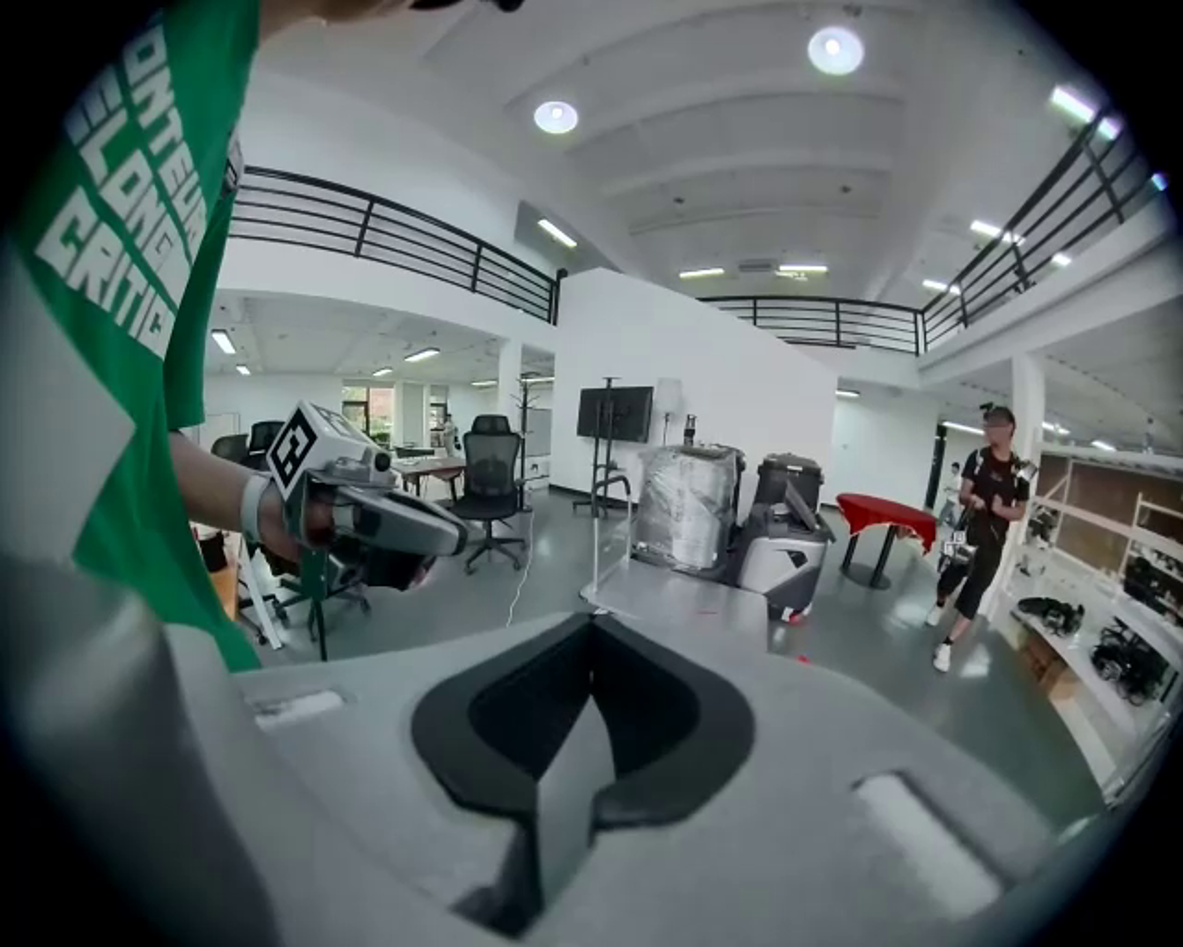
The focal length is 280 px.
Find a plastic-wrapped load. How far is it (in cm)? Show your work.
Position in the image: (688, 489)
Edge pixels: (638, 504), (732, 512)
Apparent size = √((732 - 638)² + (512 - 504)²) = 94 px
Actual size ≈ 68.2 cm
Distance from the camera = focal length × actual size / apparent size = 280 × 68.2 / 94 = 203.1 cm
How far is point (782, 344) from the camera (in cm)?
261.3
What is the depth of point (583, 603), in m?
1.774
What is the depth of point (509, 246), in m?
3.387
